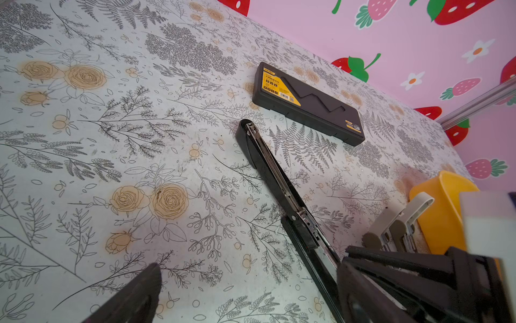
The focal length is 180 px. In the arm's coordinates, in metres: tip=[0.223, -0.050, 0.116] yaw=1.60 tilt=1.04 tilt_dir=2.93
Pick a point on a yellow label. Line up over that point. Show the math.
Yellow label: at (273, 84)
Going straight down, the gripper lands at: (208, 278)
Gap right in the image ≈ 0.081 m
Gap up in the image ≈ 0.285 m
Image right, in the arm's axes = (cos(yaw), sin(yaw)) = (cos(1.60), sin(1.60)) = (-0.029, 1.000)
Image up, in the arm's axes = (-sin(yaw), cos(yaw)) = (-1.000, -0.029)
Move = gap right · image right + gap up · image up = 0.081 · (-0.029, 1.000) + 0.285 · (-1.000, -0.029) = (-0.287, 0.073) m
Goal = tip + move = (0.223, -0.050) + (-0.287, 0.073) = (-0.064, 0.023) m
Length of the move = √((-0.287)² + 0.073²) = 0.296 m
Lined up already (within 0.02 m)? 0.296 ≥ 0.02, so no
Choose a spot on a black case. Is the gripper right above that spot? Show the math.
Black case: at (323, 113)
Going straight down, the gripper lands at: (208, 278)
Gap right in the image ≈ 0.192 m
Gap up in the image ≈ 0.261 m
Image right, in the arm's axes = (cos(yaw), sin(yaw)) = (cos(1.60), sin(1.60)) = (-0.029, 1.000)
Image up, in the arm's axes = (-sin(yaw), cos(yaw)) = (-1.000, -0.029)
Move = gap right · image right + gap up · image up = 0.192 · (-0.029, 1.000) + 0.261 · (-1.000, -0.029) = (-0.267, 0.184) m
Goal = tip + move = (0.223, -0.050) + (-0.267, 0.184) = (-0.044, 0.134) m
Length of the move = √((-0.267)² + 0.184²) = 0.324 m
Lined up (within 0.02 m)? 0.324 ≥ 0.02, so no
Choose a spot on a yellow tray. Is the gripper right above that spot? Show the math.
Yellow tray: at (439, 221)
Going straight down, the gripper lands at: (208, 278)
Gap right in the image ≈ 0.397 m
Gap up in the image ≈ 0.079 m
Image right, in the arm's axes = (cos(yaw), sin(yaw)) = (cos(1.60), sin(1.60)) = (-0.029, 1.000)
Image up, in the arm's axes = (-sin(yaw), cos(yaw)) = (-1.000, -0.029)
Move = gap right · image right + gap up · image up = 0.397 · (-0.029, 1.000) + 0.079 · (-1.000, -0.029) = (-0.091, 0.395) m
Goal = tip + move = (0.223, -0.050) + (-0.091, 0.395) = (0.132, 0.345) m
Length of the move = √((-0.091)² + 0.395²) = 0.405 m
Lined up (within 0.02 m)? 0.405 ≥ 0.02, so no
